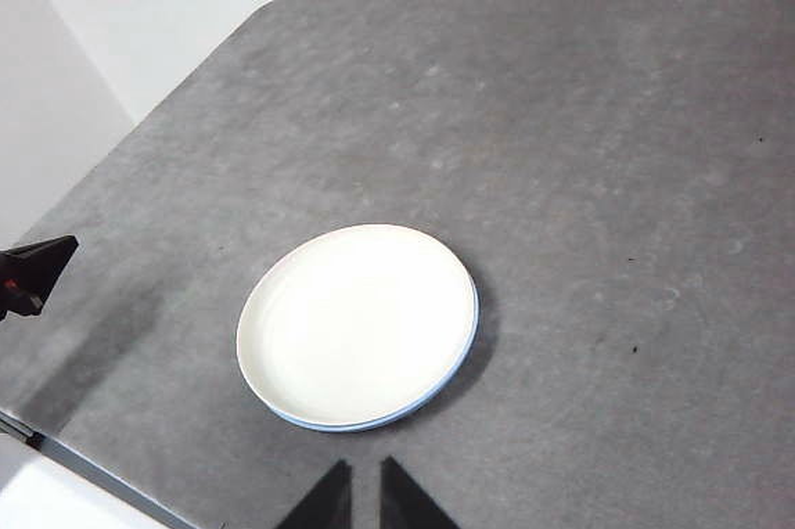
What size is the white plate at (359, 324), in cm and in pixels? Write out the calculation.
Real size ≈ 20.1 cm
Edges: (247, 382), (467, 273)
Size in pixels = √((467 − 247)² + (382 − 273)²) = 246 px
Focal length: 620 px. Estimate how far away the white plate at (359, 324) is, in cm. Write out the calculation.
Depth = focal length × real size / size in pixels = 620 × 20.1 / 246 = 50.7 cm
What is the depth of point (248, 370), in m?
0.522
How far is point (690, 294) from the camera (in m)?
0.461
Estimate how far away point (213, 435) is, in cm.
52.6
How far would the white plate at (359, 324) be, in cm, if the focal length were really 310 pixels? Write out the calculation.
Depth = focal length × real size / size in pixels = 310 × 20.1 / 246 = 25.3 cm
